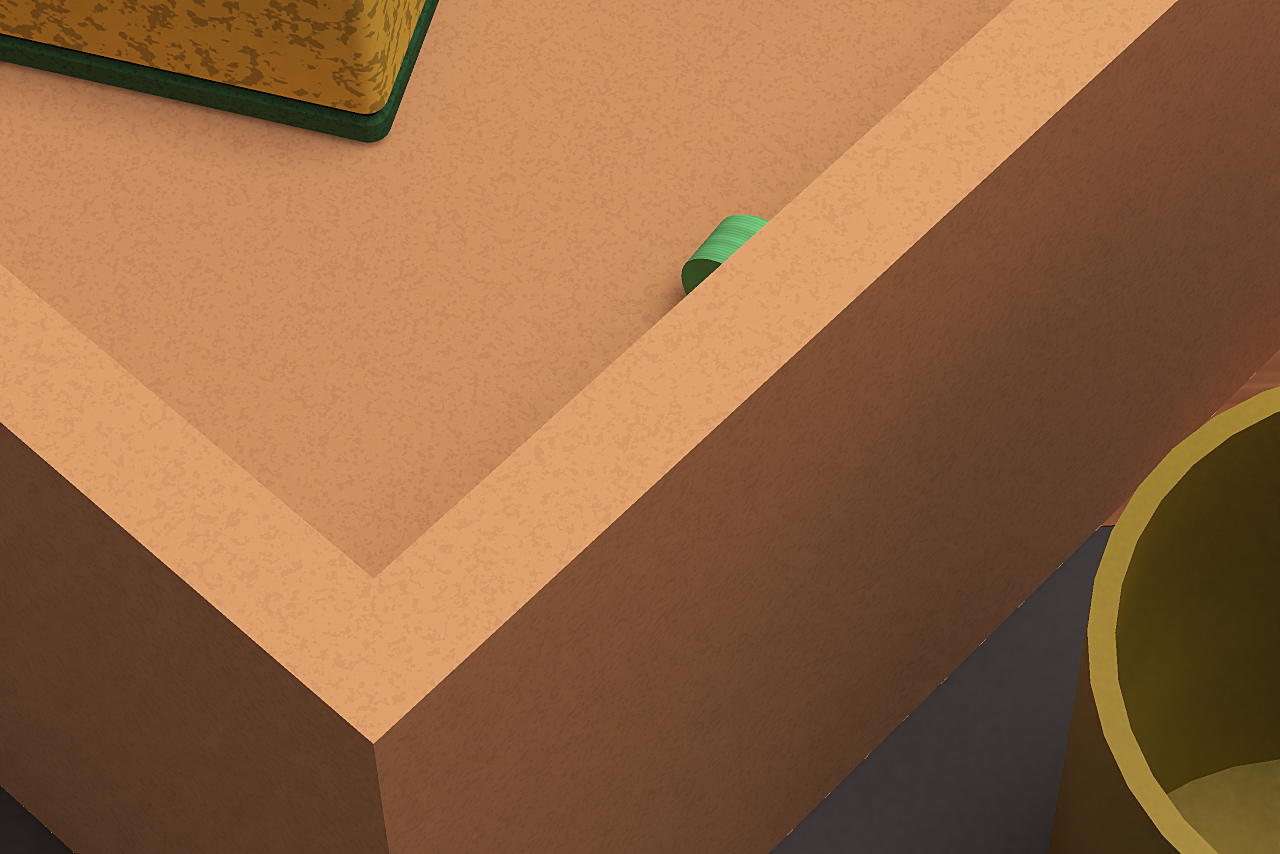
Out of the spot at (x=241, y=308) and the spot at (x=861, y=357), which is closer in?
=> The spot at (x=861, y=357)
How far apart, point to point, are the spot at (x=1117, y=352) and the spot at (x=1231, y=585)?
=> 4.1 centimetres
Let me check the distance from the spot at (x=994, y=8) to the spot at (x=1088, y=710).
=> 18.3 centimetres
How far off is the spot at (x=241, y=308) from the spot at (x=861, y=357)?
=> 15.0 centimetres
What depth does the camera see the spot at (x=994, y=8) at?
=> 61.1 centimetres
